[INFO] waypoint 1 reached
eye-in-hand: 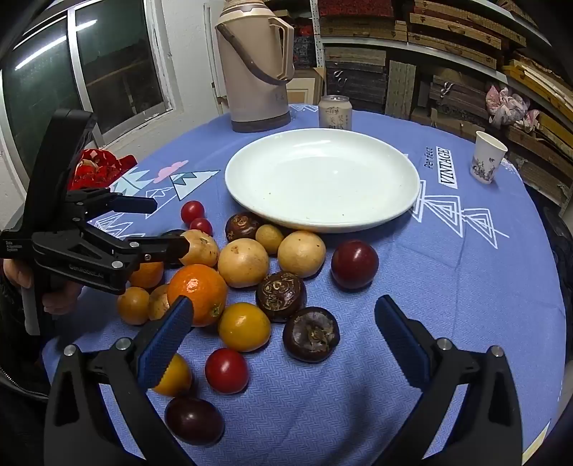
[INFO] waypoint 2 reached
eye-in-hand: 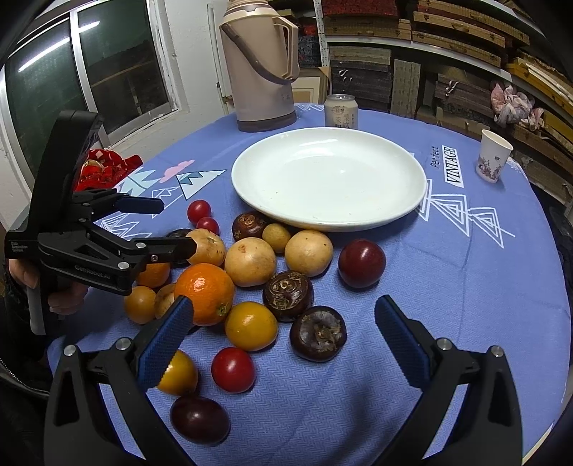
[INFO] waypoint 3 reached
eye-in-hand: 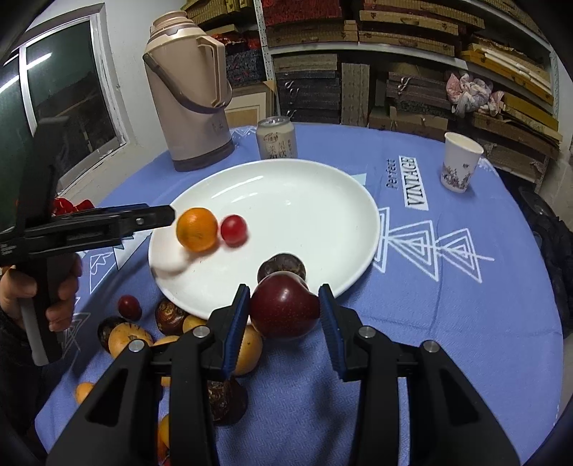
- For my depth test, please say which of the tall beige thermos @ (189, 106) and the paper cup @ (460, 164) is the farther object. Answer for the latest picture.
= tall beige thermos
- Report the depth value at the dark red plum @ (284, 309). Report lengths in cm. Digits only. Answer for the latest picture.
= 10.7
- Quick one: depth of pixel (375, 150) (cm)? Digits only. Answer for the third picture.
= 39.6
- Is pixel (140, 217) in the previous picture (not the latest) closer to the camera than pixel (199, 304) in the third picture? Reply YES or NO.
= NO.
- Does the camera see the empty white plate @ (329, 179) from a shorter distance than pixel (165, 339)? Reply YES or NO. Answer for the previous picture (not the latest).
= NO.
